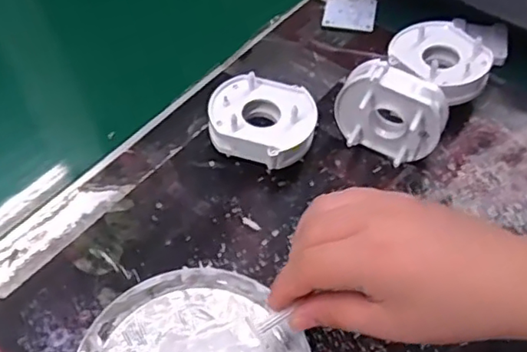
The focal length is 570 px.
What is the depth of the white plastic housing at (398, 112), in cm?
37.9
